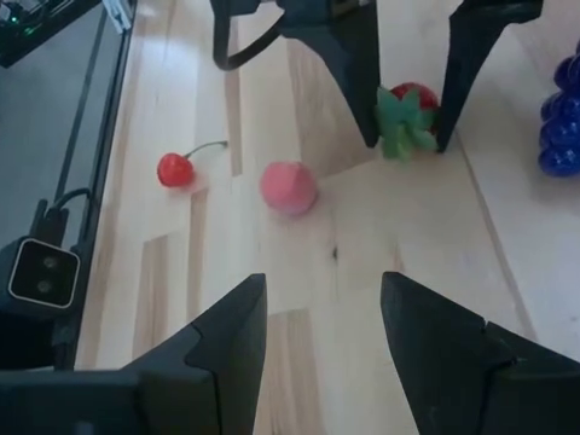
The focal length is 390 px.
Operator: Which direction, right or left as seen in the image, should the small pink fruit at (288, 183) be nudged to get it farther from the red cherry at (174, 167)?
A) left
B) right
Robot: B
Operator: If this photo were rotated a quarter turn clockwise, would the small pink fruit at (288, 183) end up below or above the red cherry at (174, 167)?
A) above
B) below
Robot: B
